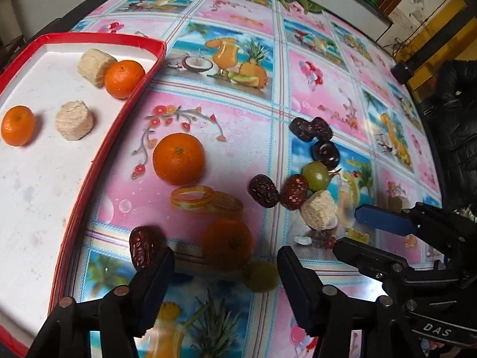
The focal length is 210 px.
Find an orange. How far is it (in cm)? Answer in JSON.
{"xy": [178, 157], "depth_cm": 12.6}
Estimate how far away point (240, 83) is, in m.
0.19
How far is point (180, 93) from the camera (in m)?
0.17
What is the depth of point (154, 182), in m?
0.15
